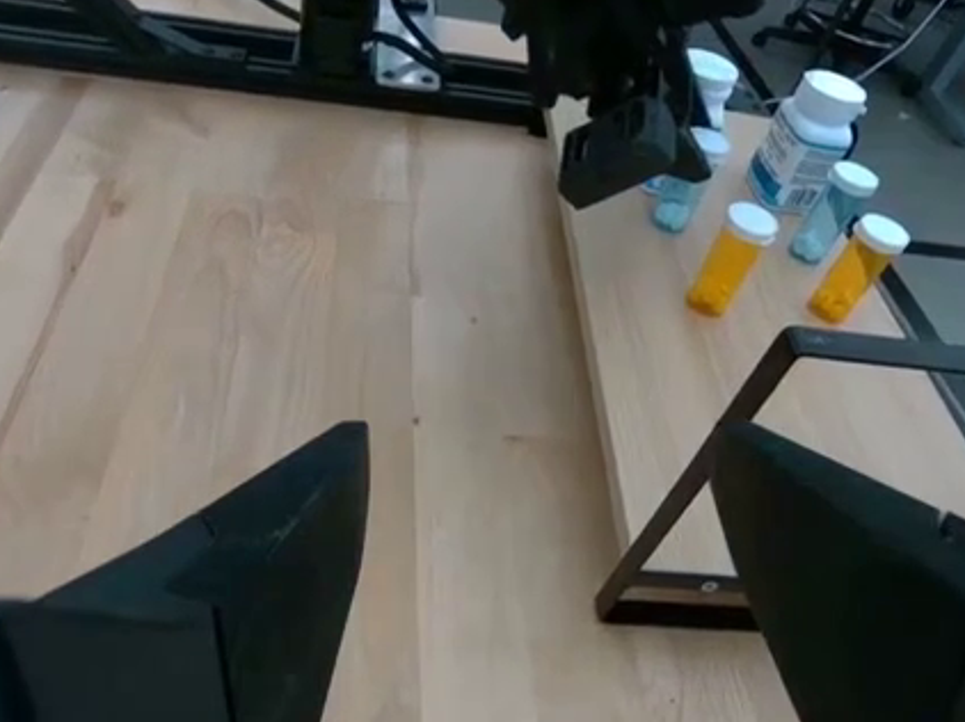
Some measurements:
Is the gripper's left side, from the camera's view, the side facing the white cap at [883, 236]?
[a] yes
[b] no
[b]
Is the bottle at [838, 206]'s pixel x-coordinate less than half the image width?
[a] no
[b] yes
[a]
